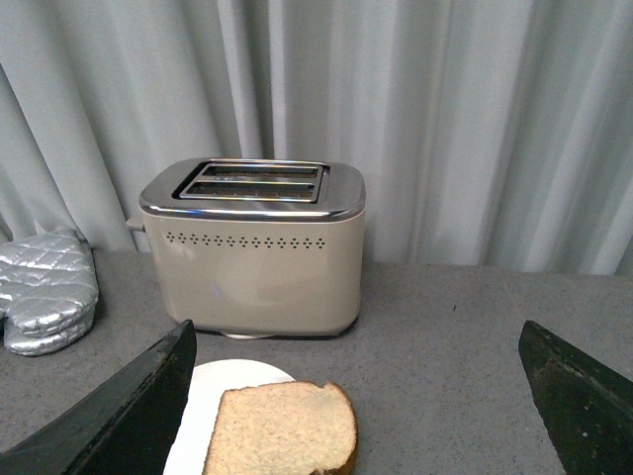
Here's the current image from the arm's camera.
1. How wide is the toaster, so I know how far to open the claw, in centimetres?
23.4 cm.
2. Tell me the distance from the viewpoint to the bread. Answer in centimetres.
35.8 cm.
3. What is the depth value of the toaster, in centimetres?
41.7 cm.
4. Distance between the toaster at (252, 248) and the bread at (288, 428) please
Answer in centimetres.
17.9 cm.
